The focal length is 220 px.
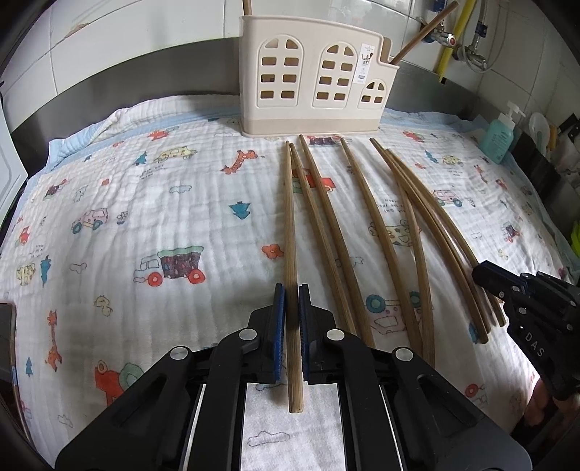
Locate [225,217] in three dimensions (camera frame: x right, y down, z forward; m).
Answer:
(-0.050, -0.012, 0.161)

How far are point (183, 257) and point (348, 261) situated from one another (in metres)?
0.111

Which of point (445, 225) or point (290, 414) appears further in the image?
point (445, 225)

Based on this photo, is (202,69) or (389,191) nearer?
(389,191)

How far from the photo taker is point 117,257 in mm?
129

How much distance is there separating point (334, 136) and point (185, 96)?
22.8 cm

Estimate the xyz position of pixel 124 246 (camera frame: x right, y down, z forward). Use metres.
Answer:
(-0.128, 0.009, 0.135)

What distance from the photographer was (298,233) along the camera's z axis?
0.522 feet

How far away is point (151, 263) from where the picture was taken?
0.430 feet

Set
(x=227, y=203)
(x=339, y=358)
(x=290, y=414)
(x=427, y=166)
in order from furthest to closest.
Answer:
(x=427, y=166) → (x=227, y=203) → (x=290, y=414) → (x=339, y=358)

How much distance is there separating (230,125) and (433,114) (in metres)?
0.458

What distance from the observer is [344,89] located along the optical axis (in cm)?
21.0

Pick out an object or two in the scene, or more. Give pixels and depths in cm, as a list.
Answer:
- white cloth (152, 203): 16.3 cm
- cream utensil holder (312, 76): 19.0 cm

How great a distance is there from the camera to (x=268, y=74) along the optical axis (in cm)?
18.1

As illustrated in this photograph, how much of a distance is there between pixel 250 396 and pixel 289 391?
0.021m

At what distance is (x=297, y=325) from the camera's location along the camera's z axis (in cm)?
11.6

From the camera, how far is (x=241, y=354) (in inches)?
2.51

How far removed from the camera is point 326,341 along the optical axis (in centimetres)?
7.0
